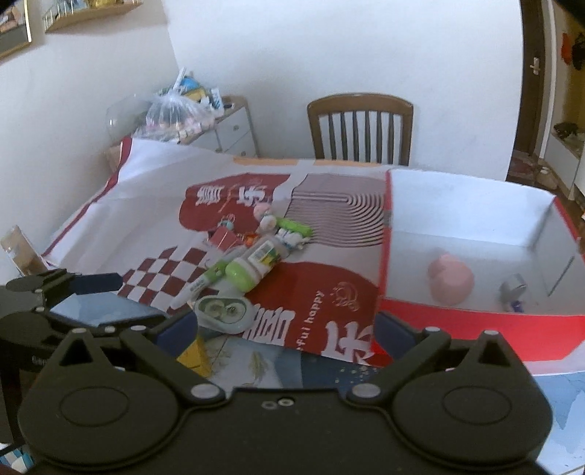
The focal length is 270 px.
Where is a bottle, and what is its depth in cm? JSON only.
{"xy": [244, 271], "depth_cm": 34.9}
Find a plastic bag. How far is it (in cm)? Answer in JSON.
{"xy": [175, 117], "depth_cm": 87.0}
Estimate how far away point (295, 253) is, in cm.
40.9
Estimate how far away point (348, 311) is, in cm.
32.2
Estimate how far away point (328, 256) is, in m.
0.39
